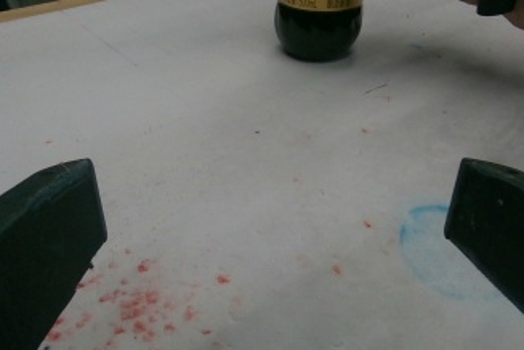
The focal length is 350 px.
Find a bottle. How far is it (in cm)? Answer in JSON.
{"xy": [318, 24], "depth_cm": 23.9}
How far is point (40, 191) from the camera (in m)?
0.066
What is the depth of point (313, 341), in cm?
12.2
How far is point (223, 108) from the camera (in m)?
0.222
